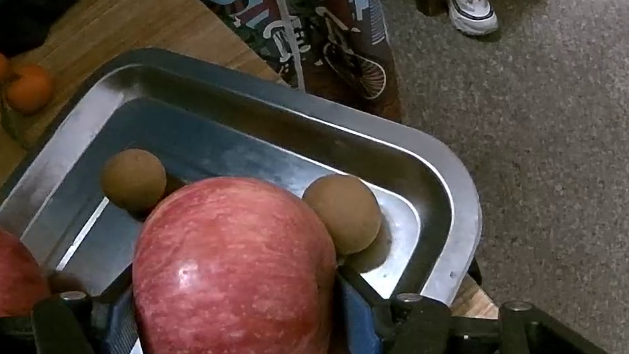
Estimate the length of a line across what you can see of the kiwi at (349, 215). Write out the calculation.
True size ~ 2.9 cm
Endpoints: (325, 175), (369, 247)
Size in pixels = sqrt((369 - 325)**2 + (247 - 175)**2) = 84 px
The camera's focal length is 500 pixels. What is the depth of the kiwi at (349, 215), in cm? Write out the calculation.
Distance from the camera = focal length * true size / size in pixels = 500 * 2.9 / 84 = 17.3 cm
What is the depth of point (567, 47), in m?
0.987
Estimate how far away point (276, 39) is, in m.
0.578
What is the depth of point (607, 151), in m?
0.840
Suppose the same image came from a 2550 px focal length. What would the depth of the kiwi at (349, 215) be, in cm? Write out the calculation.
Distance from the camera = focal length * true size / size in pixels = 2550 * 2.9 / 84 = 88.0 cm
